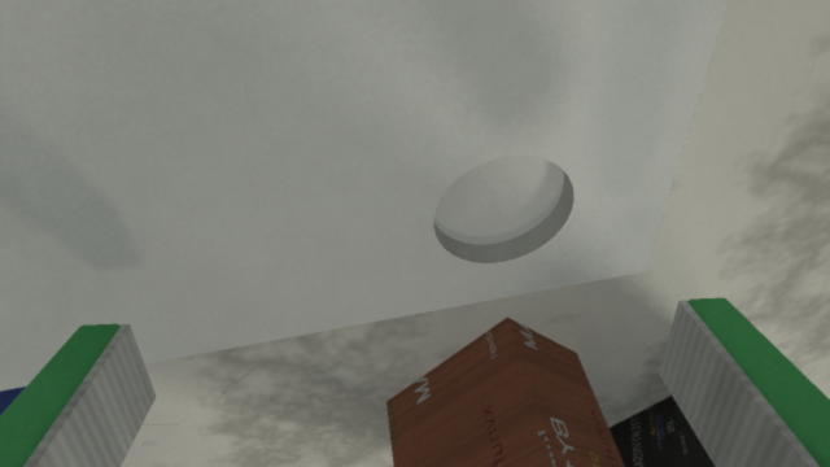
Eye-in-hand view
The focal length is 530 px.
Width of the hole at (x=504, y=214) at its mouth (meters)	0.034 metres
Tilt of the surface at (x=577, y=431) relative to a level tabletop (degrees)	90 deg
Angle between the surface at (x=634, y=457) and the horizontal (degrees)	54 deg
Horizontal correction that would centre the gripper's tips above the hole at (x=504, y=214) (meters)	0.028 metres
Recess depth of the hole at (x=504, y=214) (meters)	0.007 metres
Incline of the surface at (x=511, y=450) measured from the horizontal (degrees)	90 deg
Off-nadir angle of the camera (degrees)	45 deg
